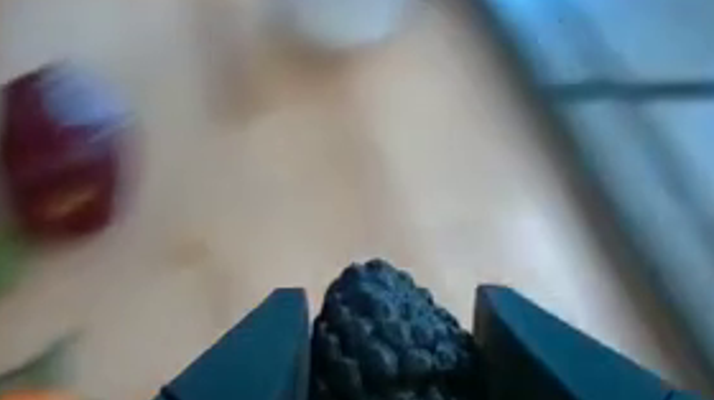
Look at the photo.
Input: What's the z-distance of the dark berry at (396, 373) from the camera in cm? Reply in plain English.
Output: Roughly 9.7 cm from the viewpoint.
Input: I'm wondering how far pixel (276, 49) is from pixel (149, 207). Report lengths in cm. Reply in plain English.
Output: It's about 15.5 cm.
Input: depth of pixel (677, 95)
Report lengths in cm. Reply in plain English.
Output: About 216.2 cm from the camera.
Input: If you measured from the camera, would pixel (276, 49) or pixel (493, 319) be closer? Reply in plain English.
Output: That would be pixel (493, 319).
